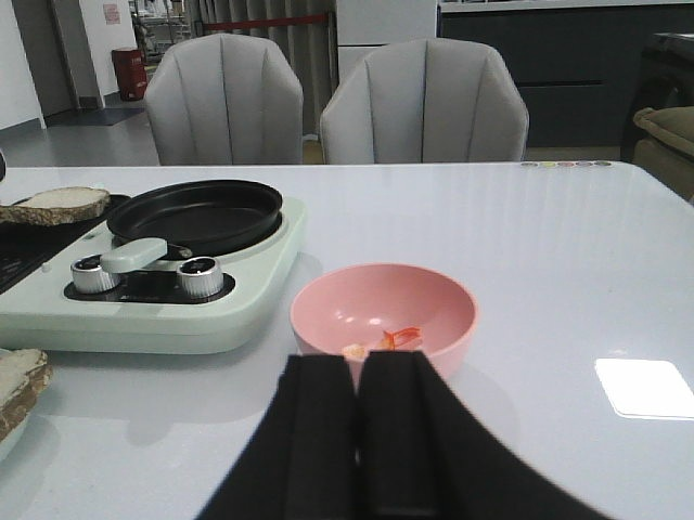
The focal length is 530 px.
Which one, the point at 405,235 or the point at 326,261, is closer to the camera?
the point at 326,261

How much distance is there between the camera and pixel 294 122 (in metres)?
1.676

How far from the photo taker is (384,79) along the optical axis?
129.8 cm

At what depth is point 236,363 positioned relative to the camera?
1.377ft

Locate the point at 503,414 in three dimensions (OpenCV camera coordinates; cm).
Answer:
(10.6, 11.1, 35.8)

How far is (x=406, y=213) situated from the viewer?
27.40 inches

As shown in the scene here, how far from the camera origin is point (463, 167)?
0.864m

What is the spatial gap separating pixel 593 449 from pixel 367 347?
0.163 meters

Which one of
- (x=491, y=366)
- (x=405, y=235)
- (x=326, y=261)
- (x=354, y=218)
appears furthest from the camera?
(x=354, y=218)

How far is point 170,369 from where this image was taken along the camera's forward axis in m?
0.416

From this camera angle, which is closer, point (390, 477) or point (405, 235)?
point (390, 477)

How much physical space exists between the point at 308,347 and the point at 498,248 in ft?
1.062

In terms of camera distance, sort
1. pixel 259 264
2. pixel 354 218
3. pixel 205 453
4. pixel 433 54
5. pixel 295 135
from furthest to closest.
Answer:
pixel 295 135 → pixel 433 54 → pixel 354 218 → pixel 259 264 → pixel 205 453

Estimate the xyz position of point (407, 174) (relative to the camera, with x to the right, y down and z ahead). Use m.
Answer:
(0.099, -0.115, 0.842)

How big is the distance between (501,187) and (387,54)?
0.665 metres

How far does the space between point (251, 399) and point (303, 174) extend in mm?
532

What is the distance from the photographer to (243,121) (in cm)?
176.2

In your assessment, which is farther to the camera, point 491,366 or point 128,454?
point 491,366

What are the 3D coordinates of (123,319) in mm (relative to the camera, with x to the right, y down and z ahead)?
(-157, 51, 381)

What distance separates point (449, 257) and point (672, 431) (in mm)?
278

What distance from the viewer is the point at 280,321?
471 mm

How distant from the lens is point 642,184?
0.750m

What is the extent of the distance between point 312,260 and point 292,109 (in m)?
1.174
